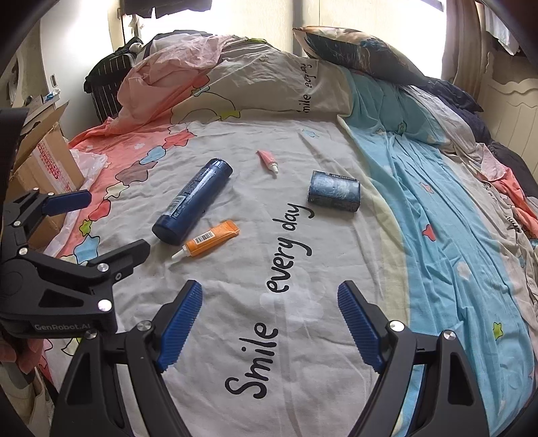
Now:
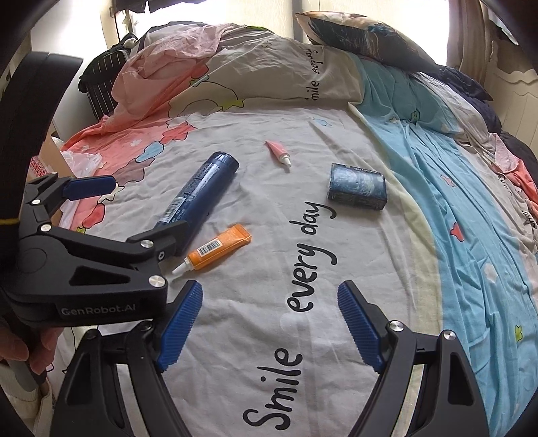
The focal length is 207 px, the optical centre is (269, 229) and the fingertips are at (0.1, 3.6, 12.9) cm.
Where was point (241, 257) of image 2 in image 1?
[230, 246]
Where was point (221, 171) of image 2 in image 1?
[216, 175]
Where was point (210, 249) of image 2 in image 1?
[205, 239]
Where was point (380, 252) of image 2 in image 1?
[351, 247]
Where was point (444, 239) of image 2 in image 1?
[414, 238]
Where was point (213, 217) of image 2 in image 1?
[208, 214]
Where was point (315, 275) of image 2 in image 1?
[292, 263]
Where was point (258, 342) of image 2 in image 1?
[240, 316]
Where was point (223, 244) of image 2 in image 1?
[215, 235]
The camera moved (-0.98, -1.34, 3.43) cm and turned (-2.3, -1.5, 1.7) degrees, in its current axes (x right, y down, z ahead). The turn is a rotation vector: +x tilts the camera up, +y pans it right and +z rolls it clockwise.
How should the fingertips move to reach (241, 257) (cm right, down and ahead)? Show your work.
In image 1: (230, 246)
Lens distortion: small
With the camera's turn undone = (230, 246) rotated by (2.3, 1.5, -1.7) degrees = (236, 239)
Disparity in y = 239 − 257 = -18 px
Pixels from centre = 239 − 229 = 10 px
Depth = (focal length × move down − pixels from centre × move ahead) / disparity = (207 × (-1.34) − 10 × 3.43) / (-18) = (-277.38 − 34.3) / (-18) = -311.68 / (-18) = 17.3 cm
Right of the camera = (x − centre x) × depth / focal length = (241 − 269) × 17.3 / 207 = -2.3 cm
Down from the camera = (y − centre y) × depth / focal length = (257 − 229) × 17.3 / 207 = 2.3 cm
From the fingertips = (right, down, depth) − fingertips = (-2.3, 2.3, 17.3) − (0.1, 3.6, 12.9) = (-2.4, -1.3, 4.4) cm
Between the fingers? no
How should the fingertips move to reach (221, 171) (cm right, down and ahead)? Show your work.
In image 1: (216, 175)
Lens distortion: small
With the camera's turn undone = (216, 175) rotated by (2.3, 1.5, -1.7) degrees = (219, 168)
Disparity in y = 168 − 171 = -3 px, too small to triangulate
Estimated depth ≈ 22.0 cm
Right of the camera ≈ -5.4 cm
Down from the camera ≈ -6.5 cm
From the fingertips = (right, down, depth) − fingertips = (-5.4, -6.5, 22.0) − (0.1, 3.6, 12.9) = (-5.5, -10.1, 9.1) cm
Between the fingers? no
